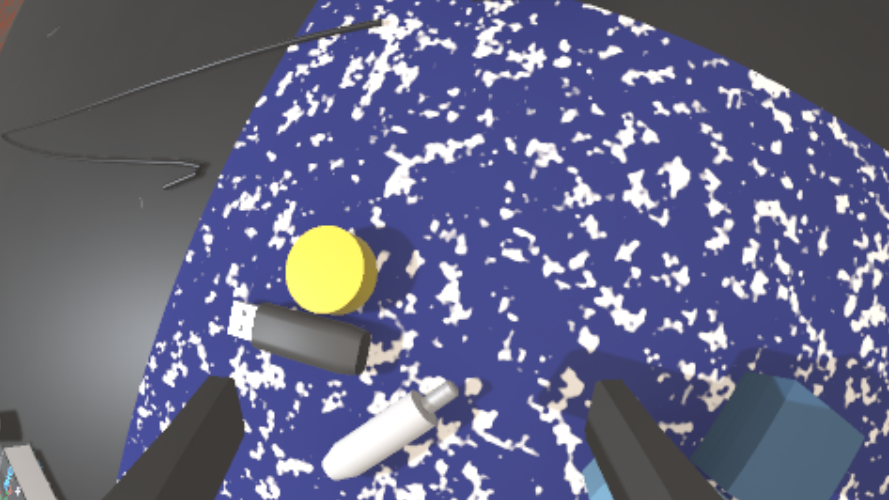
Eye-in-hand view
In image terms, is the cap located at (331,271) left of the end effector?
Answer: Yes
My hand camera: how far up or down to the plug located at (388,433) from my aim (centimeters)?
Answer: 2.8 down
Compute the distance along the gripper's forward axis from the finger tips to the plug located at (301,337). Measure in centimeters. Leave out the unit.
Answer: 4.7
